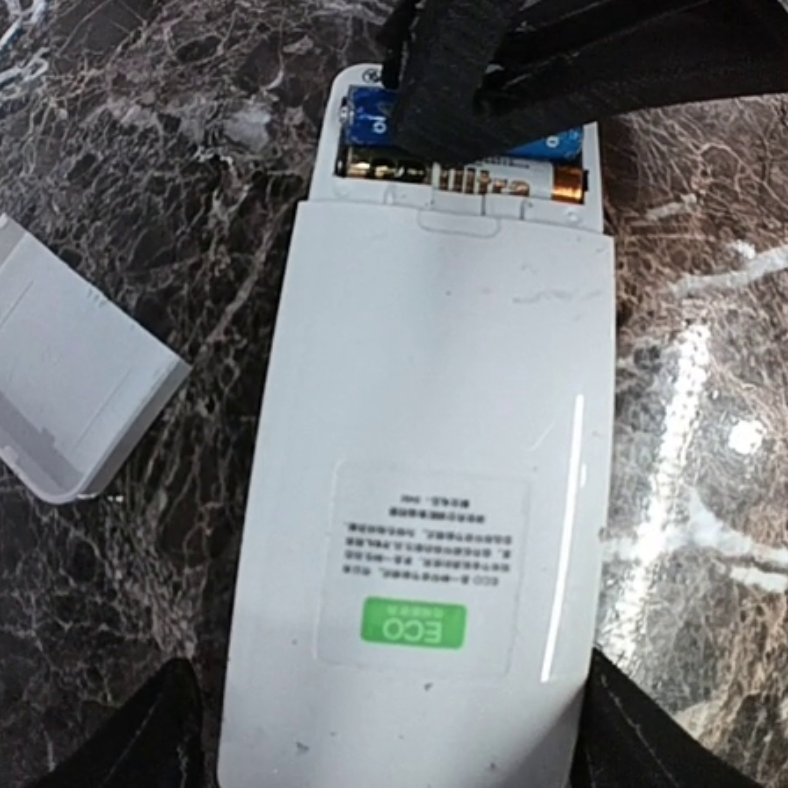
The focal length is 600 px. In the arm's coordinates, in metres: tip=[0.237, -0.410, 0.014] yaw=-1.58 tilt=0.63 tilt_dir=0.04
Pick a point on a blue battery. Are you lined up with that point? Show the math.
Blue battery: at (368, 111)
Spot straight below the gripper: (384, 687)
Gap right in the image ~ -0.001 m
Gap up in the image ~ 0.097 m
Image right, in the arm's axes = (cos(yaw), sin(yaw)) = (cos(-1.58), sin(-1.58)) = (-0.009, -1.000)
Image up, in the arm's axes = (-sin(yaw), cos(yaw)) = (1.000, -0.009)
Move = gap right * image right + gap up * image up = -0.001 * (-0.009, -1.000) + 0.097 * (1.000, -0.009) = (0.097, 0.000) m
Goal = tip + move = (0.237, -0.410) + (0.097, 0.000) = (0.334, -0.410) m
Distance to move = sqrt(0.097**2 + 0.000**2) = 0.097 m
Lined up (within 0.02 m)? 0.097 >= 0.02, so no
